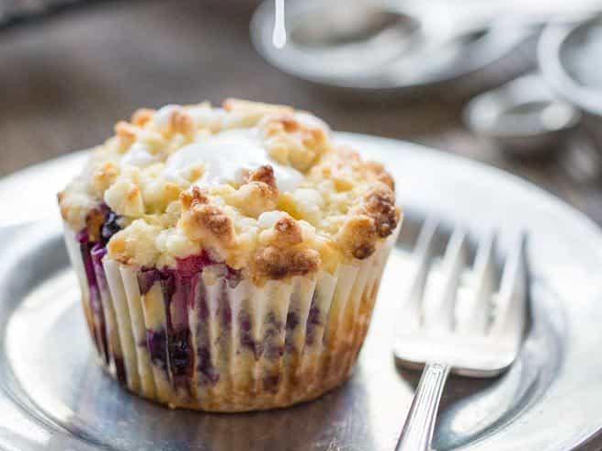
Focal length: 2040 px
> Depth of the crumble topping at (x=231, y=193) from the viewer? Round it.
44cm
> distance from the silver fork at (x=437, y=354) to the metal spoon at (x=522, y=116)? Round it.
15cm
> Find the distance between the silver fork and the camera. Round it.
45cm
